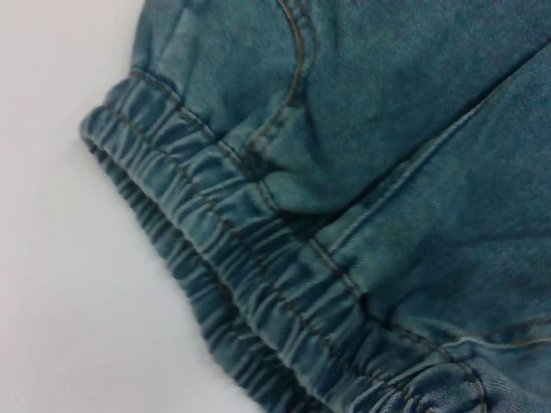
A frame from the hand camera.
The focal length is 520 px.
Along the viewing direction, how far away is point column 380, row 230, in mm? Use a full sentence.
Along the camera's viewing axis, point column 380, row 230 is 248 mm out.
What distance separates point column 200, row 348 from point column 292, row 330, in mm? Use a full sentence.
distance from point column 200, row 348 to point column 292, row 330 is roughly 46 mm
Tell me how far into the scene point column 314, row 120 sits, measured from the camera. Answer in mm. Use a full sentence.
The image puts point column 314, row 120 at a depth of 259 mm.
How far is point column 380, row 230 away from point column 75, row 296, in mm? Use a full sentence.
A straight line from point column 380, row 230 to point column 75, row 296 would be 156 mm long.
